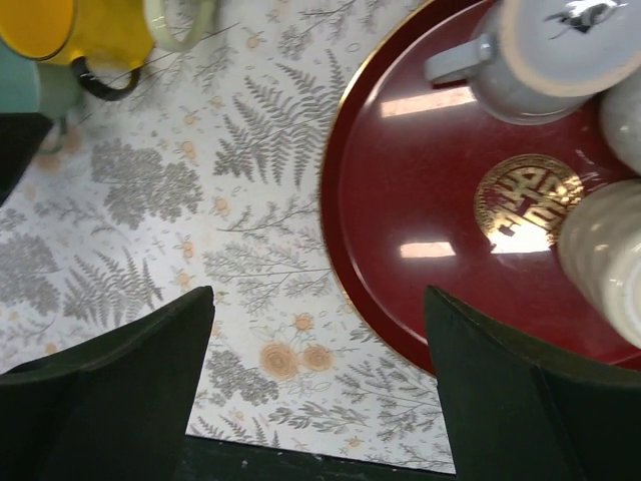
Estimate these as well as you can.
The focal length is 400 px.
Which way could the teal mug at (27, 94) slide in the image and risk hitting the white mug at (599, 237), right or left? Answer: right
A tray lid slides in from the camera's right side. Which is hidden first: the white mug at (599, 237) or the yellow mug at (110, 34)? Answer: the white mug
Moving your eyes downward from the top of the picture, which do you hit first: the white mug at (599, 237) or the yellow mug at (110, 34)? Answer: the yellow mug
